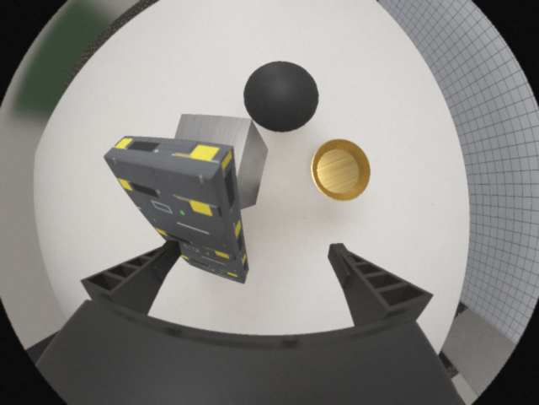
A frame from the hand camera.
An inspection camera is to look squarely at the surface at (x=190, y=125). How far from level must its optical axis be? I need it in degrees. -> 90
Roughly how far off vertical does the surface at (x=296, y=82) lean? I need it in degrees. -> 66
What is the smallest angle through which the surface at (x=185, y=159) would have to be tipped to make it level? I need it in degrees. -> 42
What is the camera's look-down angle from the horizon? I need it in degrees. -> 82
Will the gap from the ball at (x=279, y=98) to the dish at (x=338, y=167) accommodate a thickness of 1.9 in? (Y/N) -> N
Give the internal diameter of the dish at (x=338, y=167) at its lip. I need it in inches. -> 2.2
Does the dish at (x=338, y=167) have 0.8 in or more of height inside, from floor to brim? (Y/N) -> N
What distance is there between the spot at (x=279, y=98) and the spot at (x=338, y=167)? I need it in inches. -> 3.5
